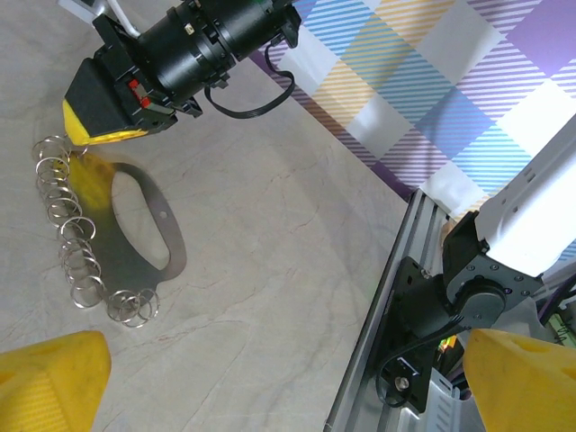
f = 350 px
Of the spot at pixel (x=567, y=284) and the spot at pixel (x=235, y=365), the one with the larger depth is the spot at pixel (x=567, y=284).
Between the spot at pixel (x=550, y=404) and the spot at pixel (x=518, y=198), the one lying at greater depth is the spot at pixel (x=518, y=198).
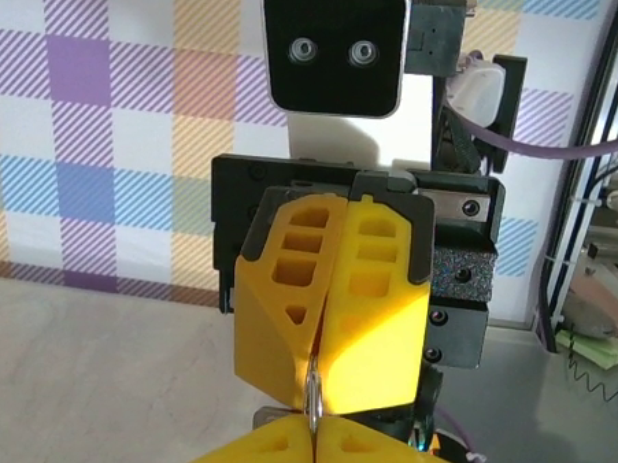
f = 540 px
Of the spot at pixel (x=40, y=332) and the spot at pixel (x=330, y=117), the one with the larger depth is the spot at pixel (x=40, y=332).
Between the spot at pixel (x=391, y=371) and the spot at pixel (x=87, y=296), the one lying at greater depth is the spot at pixel (x=87, y=296).
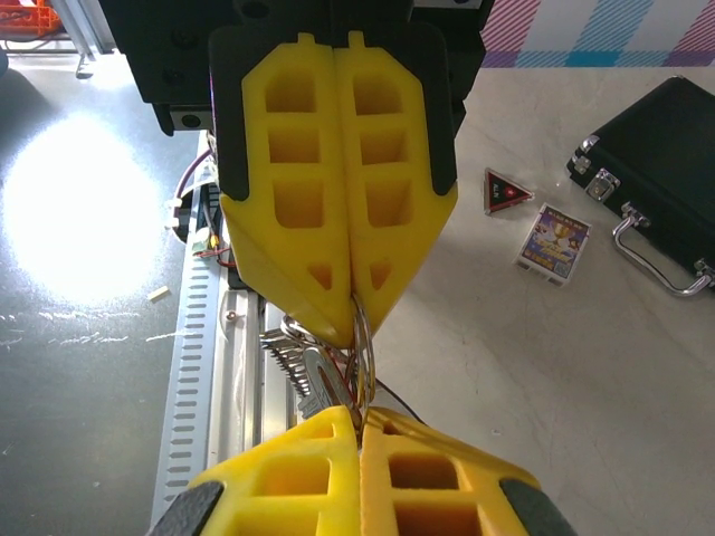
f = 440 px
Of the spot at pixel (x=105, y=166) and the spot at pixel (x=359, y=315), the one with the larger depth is the spot at pixel (x=105, y=166).
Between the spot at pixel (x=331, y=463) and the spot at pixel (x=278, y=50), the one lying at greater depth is the spot at pixel (x=278, y=50).
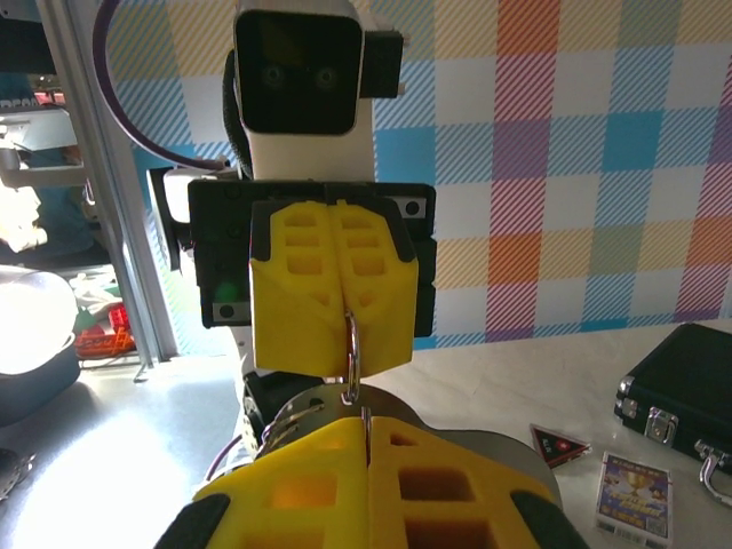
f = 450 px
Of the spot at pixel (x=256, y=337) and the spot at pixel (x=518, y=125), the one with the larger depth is the spot at pixel (x=518, y=125).
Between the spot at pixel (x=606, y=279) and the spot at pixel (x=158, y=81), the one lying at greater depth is the spot at pixel (x=606, y=279).
